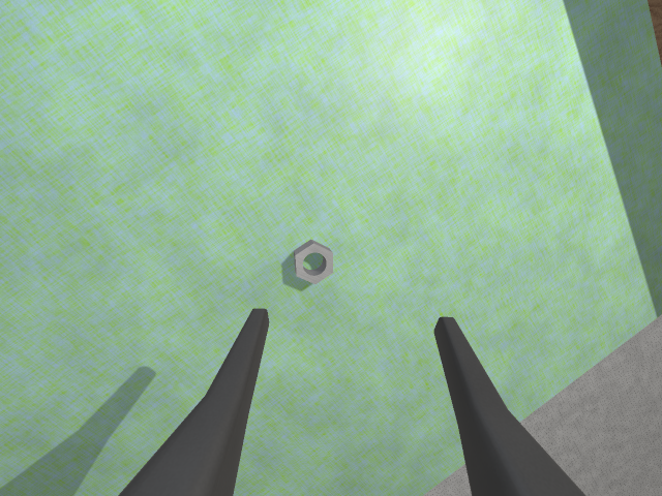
Need to know the nearer one: the point at (304, 397) or the point at (41, 147).
[a] the point at (304, 397)
[b] the point at (41, 147)
Answer: [b] the point at (41, 147)
Need to know the nearer one: the point at (613, 442) or the nut located at (321, 270).
[a] the point at (613, 442)
[b] the nut located at (321, 270)
Answer: [b] the nut located at (321, 270)
Need to know the nearer one: the point at (256, 149) or the point at (550, 329).
[a] the point at (256, 149)
[b] the point at (550, 329)
Answer: [a] the point at (256, 149)
